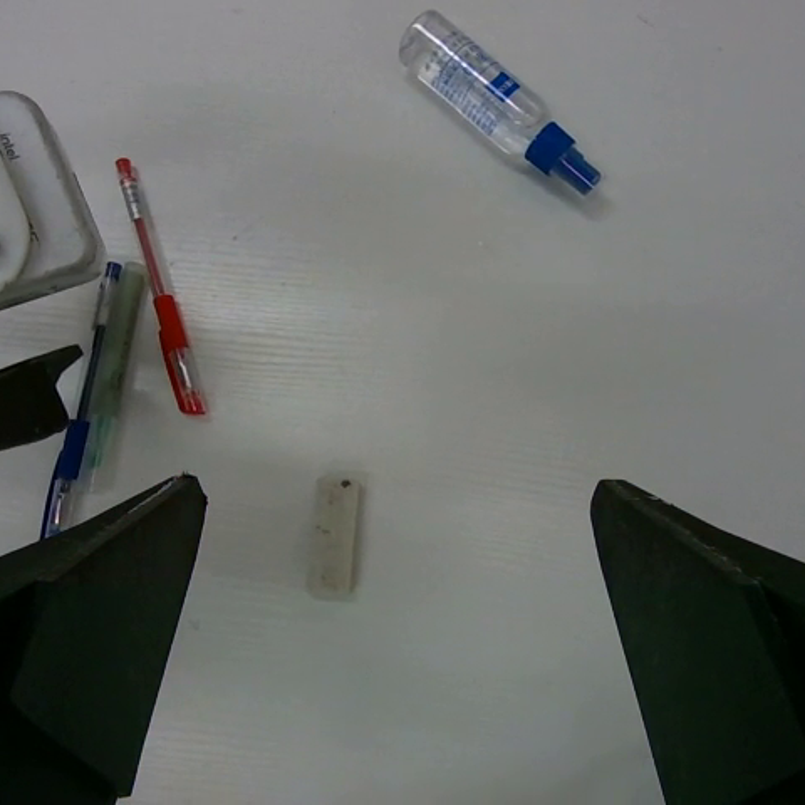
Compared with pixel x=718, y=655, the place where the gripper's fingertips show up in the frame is higher.
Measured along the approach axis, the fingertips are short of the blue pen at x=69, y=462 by 10.3 cm.
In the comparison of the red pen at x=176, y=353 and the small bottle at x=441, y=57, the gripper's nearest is the red pen.
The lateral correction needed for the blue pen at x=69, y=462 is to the left.
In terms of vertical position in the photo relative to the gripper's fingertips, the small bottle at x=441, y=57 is further up.
